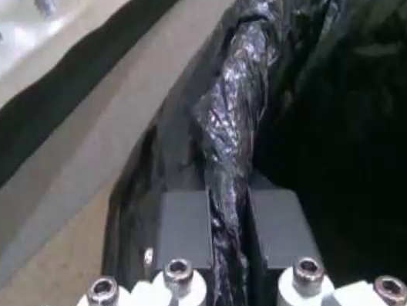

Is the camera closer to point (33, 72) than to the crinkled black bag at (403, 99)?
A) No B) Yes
A
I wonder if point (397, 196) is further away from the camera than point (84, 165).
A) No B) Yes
A
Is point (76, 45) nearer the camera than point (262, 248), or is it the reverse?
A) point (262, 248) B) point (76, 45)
A
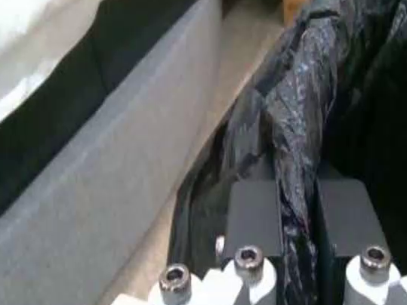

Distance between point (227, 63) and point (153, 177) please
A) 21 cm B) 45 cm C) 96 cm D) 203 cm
B
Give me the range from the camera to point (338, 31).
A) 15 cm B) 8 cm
A
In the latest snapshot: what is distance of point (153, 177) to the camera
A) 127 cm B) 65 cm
B
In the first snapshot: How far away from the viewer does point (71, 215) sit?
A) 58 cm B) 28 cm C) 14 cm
A
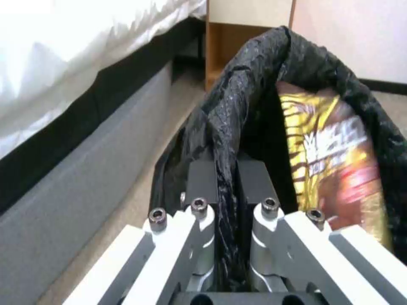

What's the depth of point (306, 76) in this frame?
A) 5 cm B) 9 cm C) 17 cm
C
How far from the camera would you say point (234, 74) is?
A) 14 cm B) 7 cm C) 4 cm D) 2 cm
A
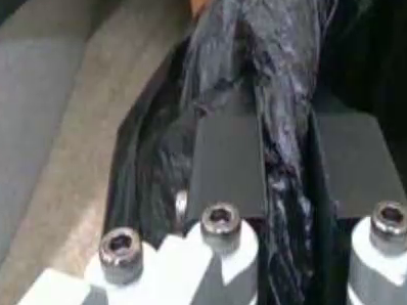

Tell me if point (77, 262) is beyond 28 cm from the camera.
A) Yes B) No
A
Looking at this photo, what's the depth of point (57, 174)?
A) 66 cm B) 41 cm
A
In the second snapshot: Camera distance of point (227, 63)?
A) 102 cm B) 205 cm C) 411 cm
A
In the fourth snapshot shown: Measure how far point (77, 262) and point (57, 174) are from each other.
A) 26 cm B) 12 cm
B
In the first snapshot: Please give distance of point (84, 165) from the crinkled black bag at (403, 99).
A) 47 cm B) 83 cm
A
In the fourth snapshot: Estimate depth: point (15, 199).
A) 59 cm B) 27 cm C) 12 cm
A
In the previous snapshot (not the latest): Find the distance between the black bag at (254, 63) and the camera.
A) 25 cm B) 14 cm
B
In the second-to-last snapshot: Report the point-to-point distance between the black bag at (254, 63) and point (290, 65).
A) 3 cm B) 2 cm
A
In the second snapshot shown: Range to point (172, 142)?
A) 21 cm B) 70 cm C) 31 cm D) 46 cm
B
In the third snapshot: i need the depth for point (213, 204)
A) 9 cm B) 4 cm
A
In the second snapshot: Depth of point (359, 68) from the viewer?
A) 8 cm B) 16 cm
B
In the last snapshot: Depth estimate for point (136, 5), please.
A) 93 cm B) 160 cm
A
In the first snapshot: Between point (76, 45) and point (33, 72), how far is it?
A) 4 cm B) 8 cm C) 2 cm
B
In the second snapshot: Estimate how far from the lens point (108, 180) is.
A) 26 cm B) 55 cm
B
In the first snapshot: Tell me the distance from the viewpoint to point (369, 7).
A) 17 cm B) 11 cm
A
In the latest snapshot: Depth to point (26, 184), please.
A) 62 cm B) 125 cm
A
